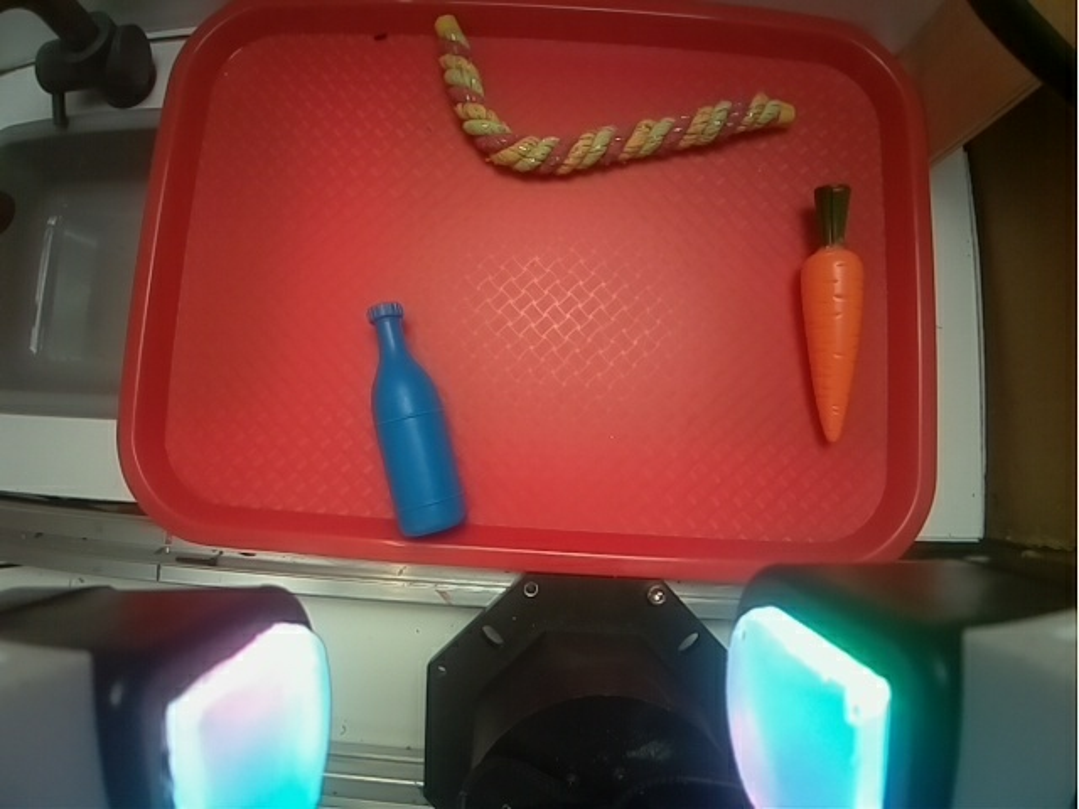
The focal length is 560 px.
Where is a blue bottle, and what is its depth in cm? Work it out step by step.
Location: (415, 437)
Opposite edges: (383, 303), (436, 533)
Size in the image = √((436 - 383)² + (533 - 303)²) = 236 px
Physical size ≈ 12.1 cm
Distance = focal length × physical size / size in the image = 560 × 12.1 / 236 = 28.7 cm
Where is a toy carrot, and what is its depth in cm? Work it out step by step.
Location: (832, 329)
Opposite edges: (832, 186), (832, 442)
Size in the image = 442 - 186 = 256 px
Physical size ≈ 13.5 cm
Distance = focal length × physical size / size in the image = 560 × 13.5 / 256 = 29.5 cm
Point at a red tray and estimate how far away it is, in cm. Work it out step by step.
Location: (675, 422)
Opposite edges: (139, 264), (932, 301)
Size in the image = √((932 - 139)² + (301 - 264)²) = 794 px
Physical size ≈ 42.3 cm
Distance = focal length × physical size / size in the image = 560 × 42.3 / 794 = 29.8 cm
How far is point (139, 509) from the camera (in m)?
0.308
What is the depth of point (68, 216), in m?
0.319
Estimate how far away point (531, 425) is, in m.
0.294
